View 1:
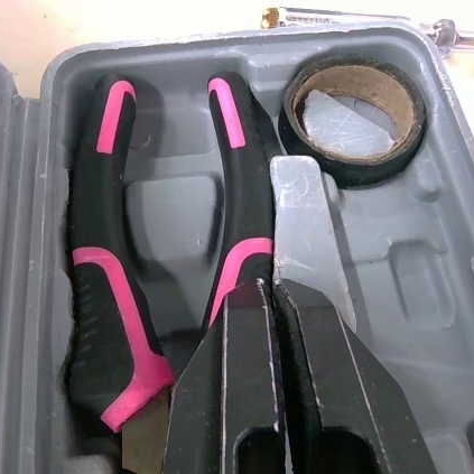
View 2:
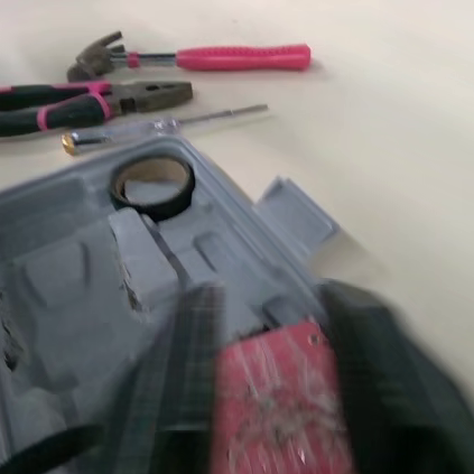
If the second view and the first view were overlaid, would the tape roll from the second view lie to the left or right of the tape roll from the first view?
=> left
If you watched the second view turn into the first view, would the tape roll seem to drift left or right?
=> right
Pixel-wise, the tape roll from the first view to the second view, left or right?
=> left
